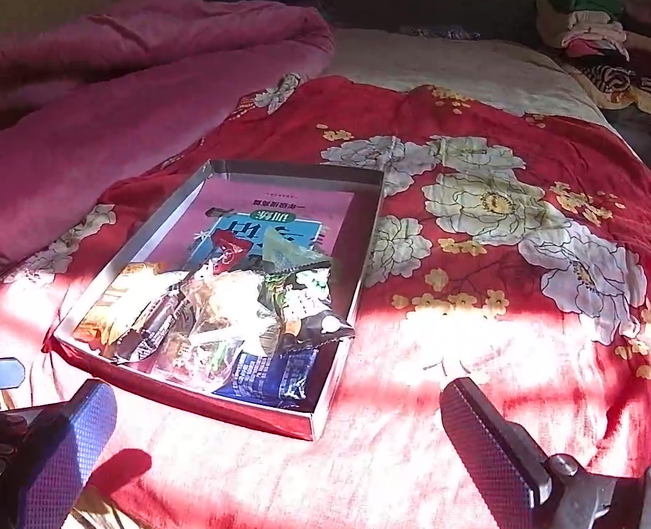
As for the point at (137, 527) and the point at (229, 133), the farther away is the point at (229, 133).
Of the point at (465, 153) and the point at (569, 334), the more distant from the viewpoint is the point at (465, 153).
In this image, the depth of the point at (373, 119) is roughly 64 cm.
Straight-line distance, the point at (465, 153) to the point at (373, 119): 19 cm.
